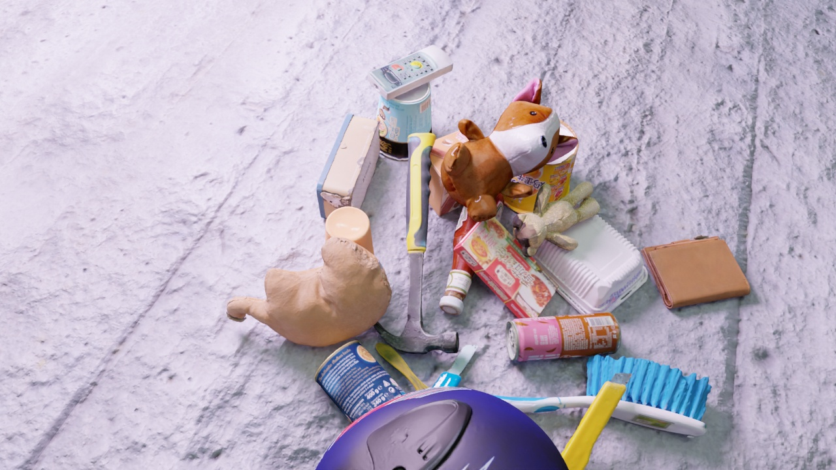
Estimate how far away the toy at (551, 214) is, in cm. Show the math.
Edges: (517, 214), (596, 214)
Physical span ≈ 11.4 cm
Apparent span = 596 - 517 = 79 px
Focal length ≈ 600 px
Depth = focal length × physical span / apparent span = 600 × 11.4 / 79 = 86.6 cm
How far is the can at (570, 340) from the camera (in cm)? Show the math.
Edges: (506, 342), (620, 332)
Physical span ≈ 15.6 cm
Apparent span = √((620 - 506)² + (342 - 332)²) = 114 px
Depth = focal length × physical span / apparent span = 600 × 15.6 / 114 = 82.1 cm
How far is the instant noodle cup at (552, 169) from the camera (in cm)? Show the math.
Edges: (577, 135), (513, 210)
Physical span ≈ 15.9 cm
Apparent span = √((577 - 513)² + (210 - 135)²) = 99 px
Depth = focal length × physical span / apparent span = 600 × 15.9 / 99 = 96.4 cm
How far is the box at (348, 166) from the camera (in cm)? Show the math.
Edges: (364, 117), (324, 219)
Physical span ≈ 17.3 cm
Apparent span = √((364 - 324)² + (219 - 117)²) = 110 px
Depth = focal length × physical span / apparent span = 600 × 17.3 / 110 = 94.4 cm
